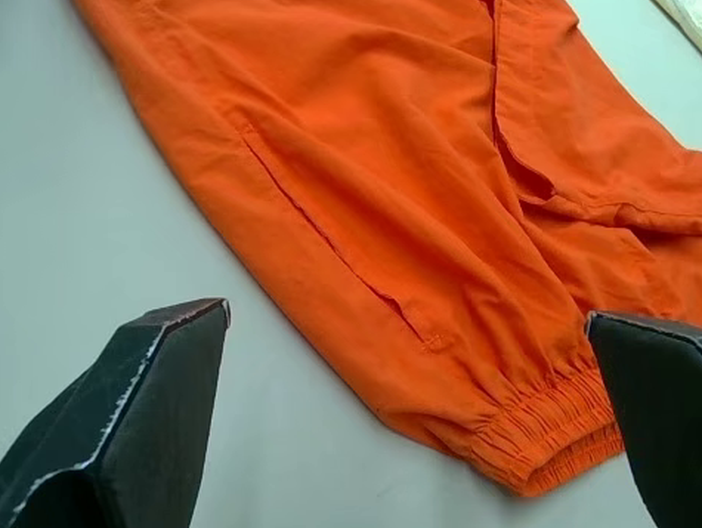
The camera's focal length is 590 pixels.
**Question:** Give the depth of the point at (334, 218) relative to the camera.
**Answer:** 28.3 cm.

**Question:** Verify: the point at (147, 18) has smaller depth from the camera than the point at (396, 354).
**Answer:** No.

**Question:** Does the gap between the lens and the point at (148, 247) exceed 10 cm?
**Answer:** Yes.

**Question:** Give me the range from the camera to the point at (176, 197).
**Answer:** 27.4 cm.

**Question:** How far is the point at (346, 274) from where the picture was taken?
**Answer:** 26.2 cm.

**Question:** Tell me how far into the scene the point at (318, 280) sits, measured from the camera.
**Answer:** 25.7 cm.

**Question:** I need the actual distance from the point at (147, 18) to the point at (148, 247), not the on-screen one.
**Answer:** 13.4 cm.

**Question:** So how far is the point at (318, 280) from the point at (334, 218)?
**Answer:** 4.0 cm.

